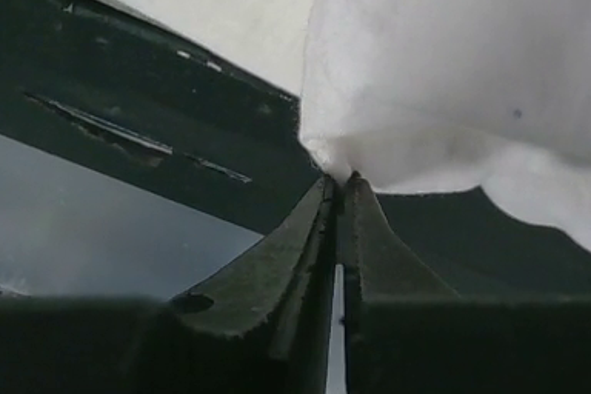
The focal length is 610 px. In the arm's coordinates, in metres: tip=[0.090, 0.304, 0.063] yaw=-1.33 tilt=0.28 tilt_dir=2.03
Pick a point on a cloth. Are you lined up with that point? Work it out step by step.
Cloth: at (577, 13)
Where the gripper would land: (391, 48)
Error right in the picture ≈ 0.044 m
Error up in the picture ≈ 0.034 m
Picture right, in the arm's axes = (cos(yaw), sin(yaw)) = (cos(-1.33), sin(-1.33)) = (0.238, -0.971)
Picture up, in the arm's axes = (-sin(yaw), cos(yaw)) = (0.971, 0.238)
Move = error right × picture right + error up × picture up = 0.044 × (0.238, -0.971) + 0.034 × (0.971, 0.238) = (0.043, -0.035) m
Goal = tip + move = (0.090, 0.304) + (0.043, -0.035) = (0.133, 0.269) m
Length of the move = √(0.043² + (-0.035)²) = 0.055 m
Lined up (within 0.02 m)? 0.055 ≥ 0.02, so no
